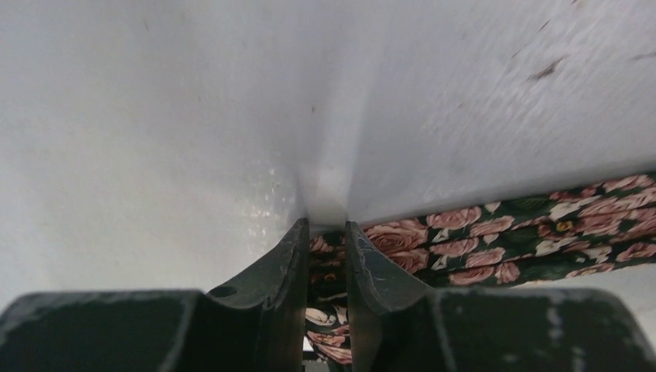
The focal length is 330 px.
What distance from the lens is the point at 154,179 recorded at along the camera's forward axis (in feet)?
0.42

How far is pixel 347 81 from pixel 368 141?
0.03 metres

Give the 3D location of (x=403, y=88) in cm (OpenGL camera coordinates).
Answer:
(2.4, 3.2, -10.7)

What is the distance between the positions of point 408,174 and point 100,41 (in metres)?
0.11

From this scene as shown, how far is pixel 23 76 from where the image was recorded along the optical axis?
0.10 meters

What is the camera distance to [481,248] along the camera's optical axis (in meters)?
0.17

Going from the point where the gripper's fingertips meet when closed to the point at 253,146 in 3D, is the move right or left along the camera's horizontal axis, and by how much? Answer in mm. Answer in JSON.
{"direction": "left", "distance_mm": 25}

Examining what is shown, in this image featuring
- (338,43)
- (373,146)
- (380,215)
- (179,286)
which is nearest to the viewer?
(338,43)

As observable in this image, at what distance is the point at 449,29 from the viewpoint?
95 mm

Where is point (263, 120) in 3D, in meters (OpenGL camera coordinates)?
(-0.023, 0.022, -0.113)

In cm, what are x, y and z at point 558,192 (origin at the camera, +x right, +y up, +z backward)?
(10.0, -0.3, -14.4)

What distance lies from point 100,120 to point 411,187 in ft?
0.39

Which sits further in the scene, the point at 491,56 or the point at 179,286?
the point at 179,286

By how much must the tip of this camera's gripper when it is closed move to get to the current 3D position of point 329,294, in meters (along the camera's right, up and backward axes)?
(0.002, -0.034, -0.010)

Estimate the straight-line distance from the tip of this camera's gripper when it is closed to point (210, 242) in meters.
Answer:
0.06

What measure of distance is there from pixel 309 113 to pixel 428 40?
4.3 centimetres

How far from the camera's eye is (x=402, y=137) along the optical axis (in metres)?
0.12

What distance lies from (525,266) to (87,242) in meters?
0.22

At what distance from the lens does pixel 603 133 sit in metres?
0.13

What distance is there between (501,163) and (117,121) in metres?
0.14

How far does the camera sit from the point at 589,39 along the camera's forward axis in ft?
0.33

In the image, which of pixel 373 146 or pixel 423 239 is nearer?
pixel 373 146

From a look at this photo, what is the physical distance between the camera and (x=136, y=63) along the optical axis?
0.10m

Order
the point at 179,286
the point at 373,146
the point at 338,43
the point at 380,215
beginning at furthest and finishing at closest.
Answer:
the point at 179,286
the point at 380,215
the point at 373,146
the point at 338,43

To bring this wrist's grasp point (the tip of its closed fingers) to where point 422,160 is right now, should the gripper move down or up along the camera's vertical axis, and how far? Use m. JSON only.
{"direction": "up", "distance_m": 0.028}

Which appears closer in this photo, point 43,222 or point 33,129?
point 33,129

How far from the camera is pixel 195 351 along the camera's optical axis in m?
0.03
